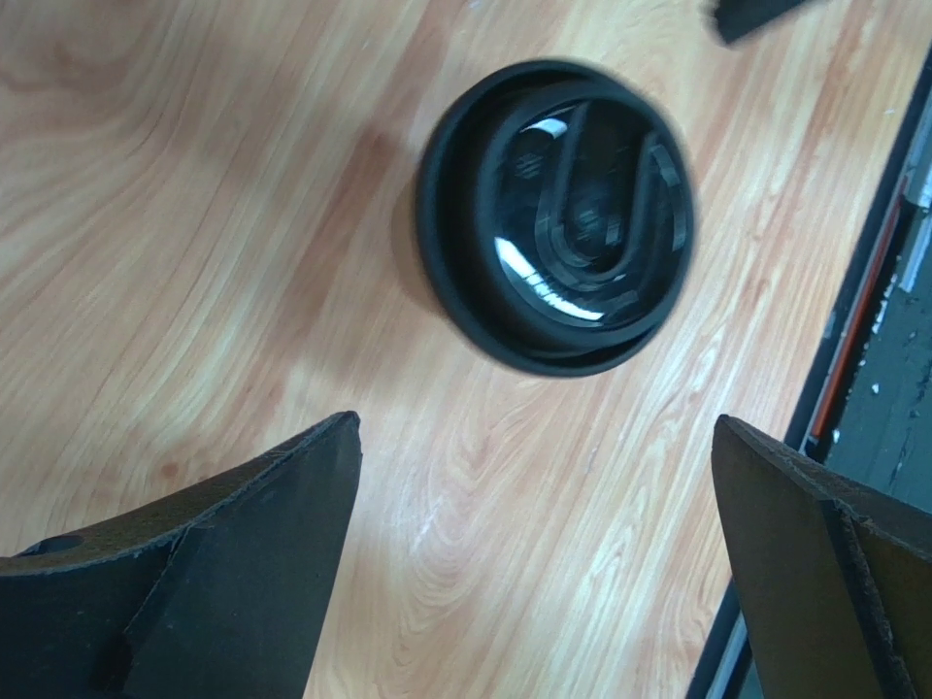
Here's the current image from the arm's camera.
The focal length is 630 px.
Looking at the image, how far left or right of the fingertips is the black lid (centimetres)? Estimate: 0.4 centimetres right.
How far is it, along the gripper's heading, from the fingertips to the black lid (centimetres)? Something like 5.7 centimetres.
